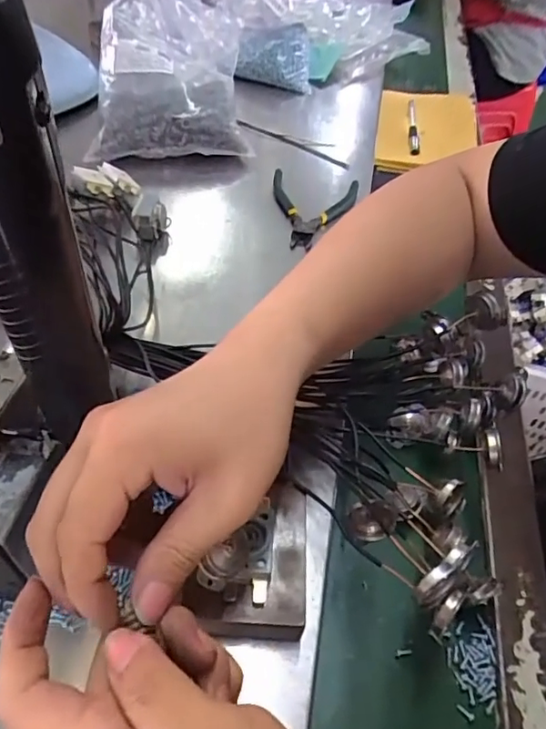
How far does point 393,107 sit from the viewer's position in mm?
763

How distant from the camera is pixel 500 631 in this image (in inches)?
12.73

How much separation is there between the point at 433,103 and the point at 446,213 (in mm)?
534

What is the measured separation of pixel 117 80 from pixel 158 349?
0.376 m

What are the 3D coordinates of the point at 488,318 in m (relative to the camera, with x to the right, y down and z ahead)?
(0.143, -0.031, 0.365)

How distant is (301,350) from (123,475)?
10.5 centimetres

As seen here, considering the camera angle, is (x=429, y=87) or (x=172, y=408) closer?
(x=172, y=408)

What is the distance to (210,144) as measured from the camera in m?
0.603

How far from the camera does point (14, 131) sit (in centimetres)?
15.1

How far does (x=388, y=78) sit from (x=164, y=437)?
791mm

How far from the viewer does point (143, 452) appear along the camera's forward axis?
208mm

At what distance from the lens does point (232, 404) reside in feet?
0.754

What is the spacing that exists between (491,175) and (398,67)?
0.581 metres

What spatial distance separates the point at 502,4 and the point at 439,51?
0.628m

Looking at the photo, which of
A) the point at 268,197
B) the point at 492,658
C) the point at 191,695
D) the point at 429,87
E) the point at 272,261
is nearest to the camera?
the point at 191,695

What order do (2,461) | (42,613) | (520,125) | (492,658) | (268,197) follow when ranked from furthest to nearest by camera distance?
(520,125) > (268,197) > (492,658) > (2,461) > (42,613)

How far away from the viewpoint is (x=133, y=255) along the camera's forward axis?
18.95 inches

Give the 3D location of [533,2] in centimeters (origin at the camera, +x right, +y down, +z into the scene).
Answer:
(63.4, -88.0, 133.5)

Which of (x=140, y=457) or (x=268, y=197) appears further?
(x=268, y=197)

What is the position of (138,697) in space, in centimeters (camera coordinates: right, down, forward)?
(-4.5, 11.2, 18.5)

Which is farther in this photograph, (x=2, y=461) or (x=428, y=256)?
(x=428, y=256)

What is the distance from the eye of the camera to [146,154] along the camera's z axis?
0.600 meters

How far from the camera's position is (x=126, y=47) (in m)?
0.603
